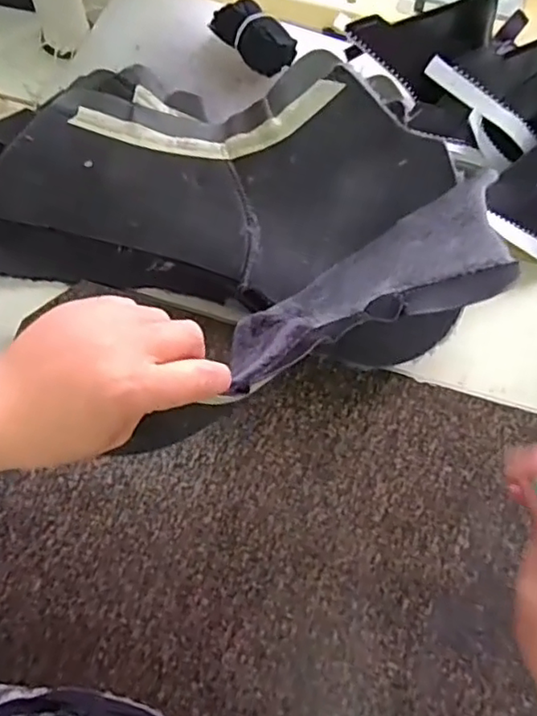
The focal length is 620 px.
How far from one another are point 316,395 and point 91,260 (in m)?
0.250

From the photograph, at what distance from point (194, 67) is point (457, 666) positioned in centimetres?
59.4

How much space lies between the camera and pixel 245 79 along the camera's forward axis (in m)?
0.619

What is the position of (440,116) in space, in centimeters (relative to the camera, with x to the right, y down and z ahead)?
(16.5, -23.2, 58.8)

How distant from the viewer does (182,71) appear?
61.8 centimetres

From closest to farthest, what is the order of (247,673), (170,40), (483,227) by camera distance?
(483,227) → (247,673) → (170,40)

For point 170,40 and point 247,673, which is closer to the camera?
point 247,673

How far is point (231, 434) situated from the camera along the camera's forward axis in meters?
0.526

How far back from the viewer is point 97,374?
10.91 inches

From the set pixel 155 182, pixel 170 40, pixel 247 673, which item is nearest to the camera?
pixel 247 673

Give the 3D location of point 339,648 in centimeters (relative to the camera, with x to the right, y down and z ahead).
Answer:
(5.4, 22.2, 48.8)

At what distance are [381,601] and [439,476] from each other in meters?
0.110

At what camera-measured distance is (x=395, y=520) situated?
0.515m

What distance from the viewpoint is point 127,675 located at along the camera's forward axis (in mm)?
474

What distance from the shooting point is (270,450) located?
525 millimetres

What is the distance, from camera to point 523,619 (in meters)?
0.320

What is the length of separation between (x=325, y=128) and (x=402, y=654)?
1.405 feet

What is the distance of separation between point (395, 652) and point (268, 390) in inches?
8.86

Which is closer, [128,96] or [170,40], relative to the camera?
[128,96]

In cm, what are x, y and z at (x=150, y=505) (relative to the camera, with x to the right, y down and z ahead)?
(-9.7, 12.0, 50.7)

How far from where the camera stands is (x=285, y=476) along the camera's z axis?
1.704 ft

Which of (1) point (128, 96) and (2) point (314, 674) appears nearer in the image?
(2) point (314, 674)

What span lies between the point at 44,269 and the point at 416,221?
1.125 ft
